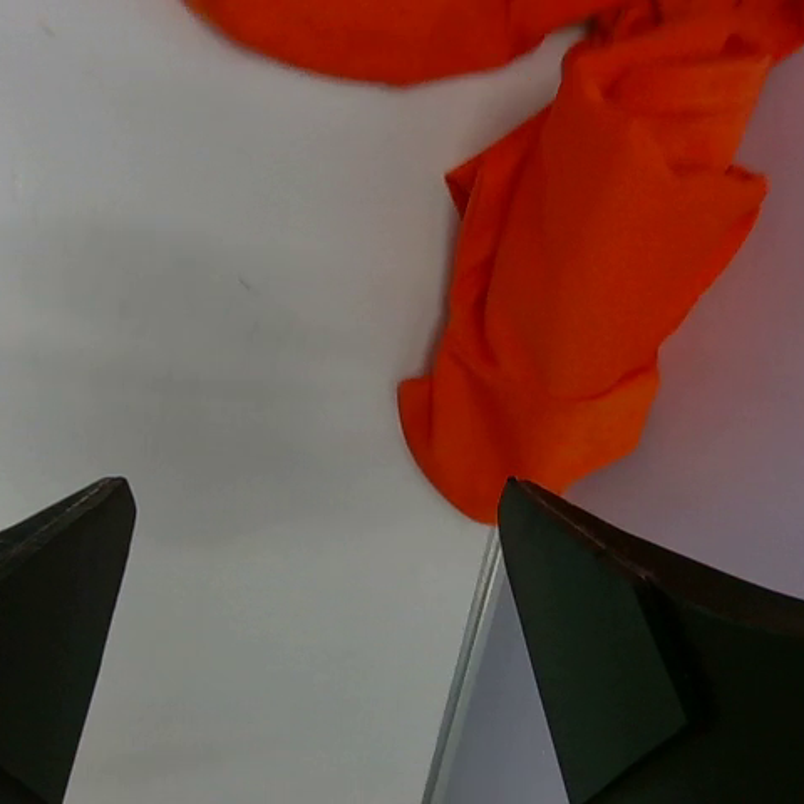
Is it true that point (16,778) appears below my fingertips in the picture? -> yep
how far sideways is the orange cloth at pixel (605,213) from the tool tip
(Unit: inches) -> 4.5 inches right
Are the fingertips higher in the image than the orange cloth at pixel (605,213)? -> nope
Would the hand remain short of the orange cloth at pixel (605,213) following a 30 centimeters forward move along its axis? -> nope
